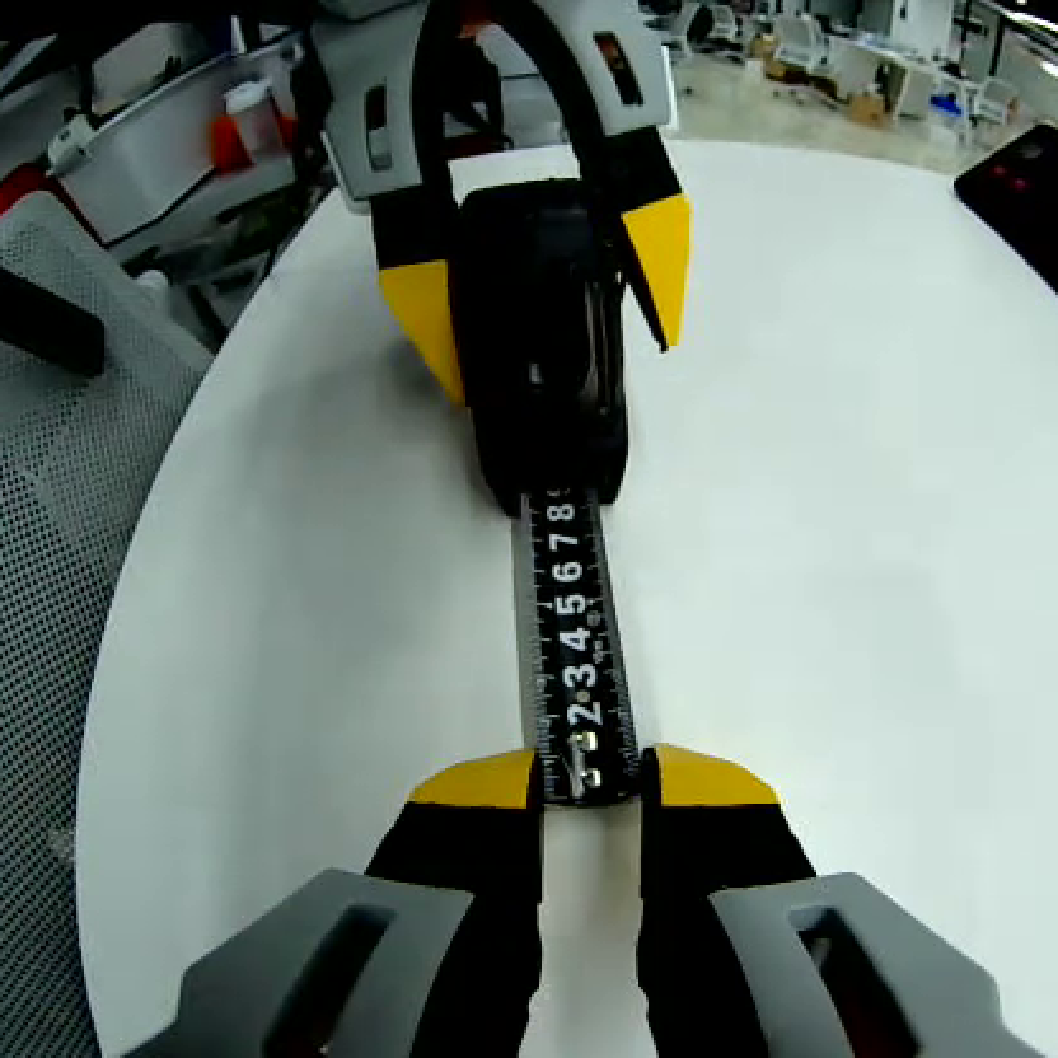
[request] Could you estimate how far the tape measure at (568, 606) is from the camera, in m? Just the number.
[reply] 0.138
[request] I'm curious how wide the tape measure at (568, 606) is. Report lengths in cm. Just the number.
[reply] 2.3
